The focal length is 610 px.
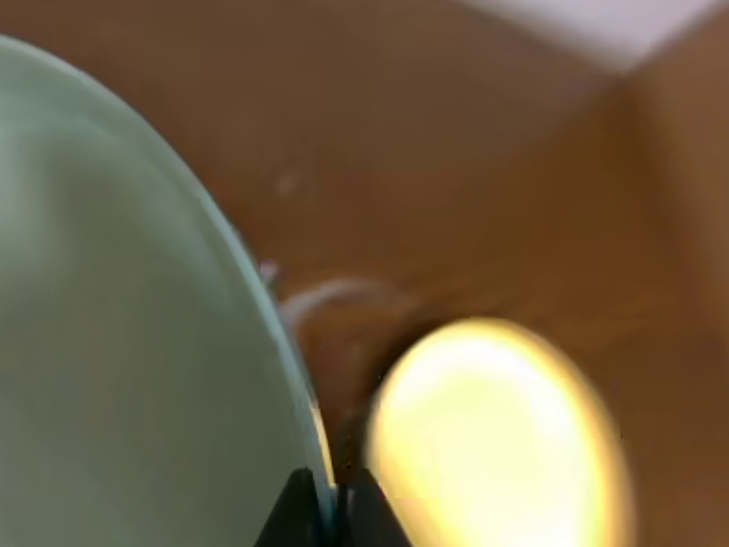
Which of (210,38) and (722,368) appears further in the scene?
(722,368)

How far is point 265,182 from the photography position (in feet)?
1.237

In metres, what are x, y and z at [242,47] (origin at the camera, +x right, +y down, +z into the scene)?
(-0.083, -0.153, 0.412)

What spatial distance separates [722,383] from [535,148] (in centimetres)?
27.4

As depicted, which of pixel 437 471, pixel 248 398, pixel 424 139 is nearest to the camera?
pixel 248 398

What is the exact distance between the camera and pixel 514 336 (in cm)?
43.5

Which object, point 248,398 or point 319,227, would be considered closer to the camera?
point 248,398

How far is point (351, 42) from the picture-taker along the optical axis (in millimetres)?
477

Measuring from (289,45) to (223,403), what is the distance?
15.05 inches

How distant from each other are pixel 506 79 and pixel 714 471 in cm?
38.2

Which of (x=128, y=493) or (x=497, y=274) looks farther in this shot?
(x=497, y=274)

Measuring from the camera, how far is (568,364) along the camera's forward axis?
0.467 m

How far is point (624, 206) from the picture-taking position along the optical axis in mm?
607

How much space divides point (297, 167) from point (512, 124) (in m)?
0.244

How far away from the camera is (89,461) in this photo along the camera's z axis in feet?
0.363

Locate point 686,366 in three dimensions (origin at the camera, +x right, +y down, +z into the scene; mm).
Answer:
(283, 82, 556)

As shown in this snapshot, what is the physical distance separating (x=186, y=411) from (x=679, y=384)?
528mm

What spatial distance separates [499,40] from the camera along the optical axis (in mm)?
602

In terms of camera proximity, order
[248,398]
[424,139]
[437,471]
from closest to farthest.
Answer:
[248,398] → [437,471] → [424,139]

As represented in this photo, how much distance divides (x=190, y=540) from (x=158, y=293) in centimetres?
4.5

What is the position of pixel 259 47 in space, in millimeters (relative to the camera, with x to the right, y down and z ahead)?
(-73, -156, 421)

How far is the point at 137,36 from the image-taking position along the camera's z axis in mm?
367

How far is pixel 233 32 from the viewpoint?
1.354 feet
